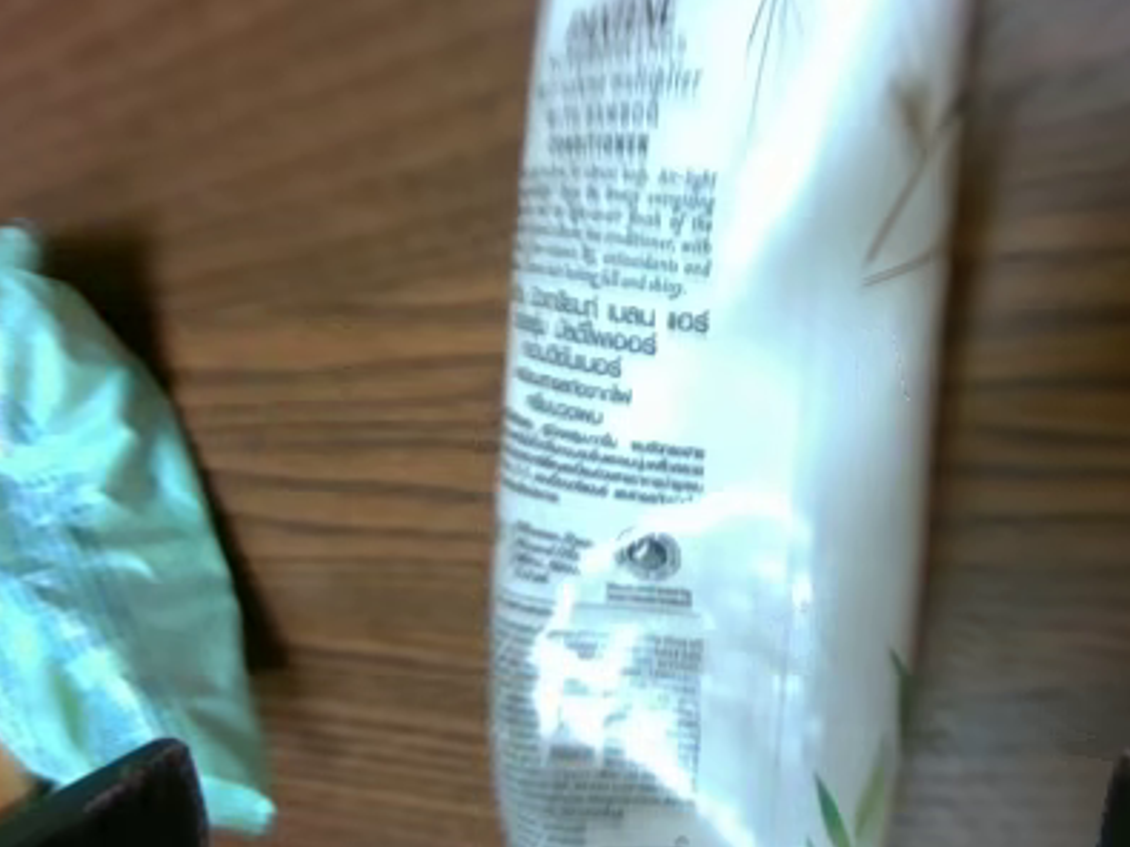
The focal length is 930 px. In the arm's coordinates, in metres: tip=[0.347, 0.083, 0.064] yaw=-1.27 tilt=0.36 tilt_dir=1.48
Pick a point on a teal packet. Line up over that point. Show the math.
Teal packet: pixel (30, 476)
Where the gripper would land: (780, 550)
Gap right in the picture ~ -0.143 m
Gap up in the picture ~ 0.004 m
Picture right, in the arm's axes = (cos(yaw), sin(yaw)) = (cos(-1.27), sin(-1.27)) = (0.296, -0.955)
Picture up, in the arm's axes = (-sin(yaw), cos(yaw)) = (0.955, 0.296)
Move = gap right * picture right + gap up * picture up = -0.143 * (0.296, -0.955) + 0.004 * (0.955, 0.296) = (-0.039, 0.138) m
Target = tip + move = (0.347, 0.083) + (-0.039, 0.138) = (0.308, 0.221) m
Length of the move = sqrt((-0.039)**2 + 0.138**2) = 0.143 m
Lined up already (within 0.02 m)? 0.143 >= 0.02, so no
